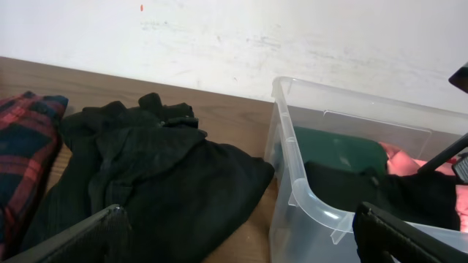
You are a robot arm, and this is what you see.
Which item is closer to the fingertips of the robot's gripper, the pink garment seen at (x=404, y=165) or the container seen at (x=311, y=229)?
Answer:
the container
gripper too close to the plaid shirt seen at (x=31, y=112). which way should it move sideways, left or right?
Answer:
right
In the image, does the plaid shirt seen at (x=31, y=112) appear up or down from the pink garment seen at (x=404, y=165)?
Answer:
up
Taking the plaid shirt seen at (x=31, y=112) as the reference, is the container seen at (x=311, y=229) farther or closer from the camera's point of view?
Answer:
closer
